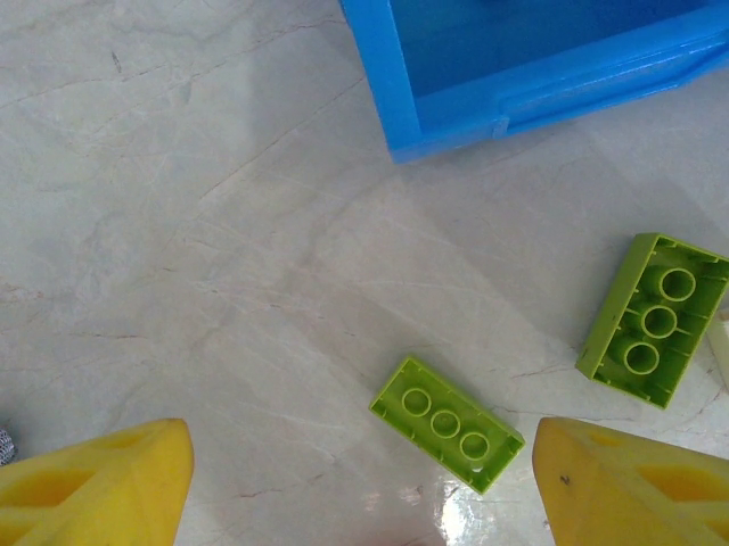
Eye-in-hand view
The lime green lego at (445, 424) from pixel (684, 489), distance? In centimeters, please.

Approximately 13.6 cm.

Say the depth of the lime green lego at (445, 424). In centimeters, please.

Approximately 20.1 cm.

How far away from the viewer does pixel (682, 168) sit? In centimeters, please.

Approximately 18.8 cm.

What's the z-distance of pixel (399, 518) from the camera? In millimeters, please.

Approximately 217 mm.

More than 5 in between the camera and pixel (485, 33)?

Yes.

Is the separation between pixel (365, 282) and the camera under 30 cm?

Yes.

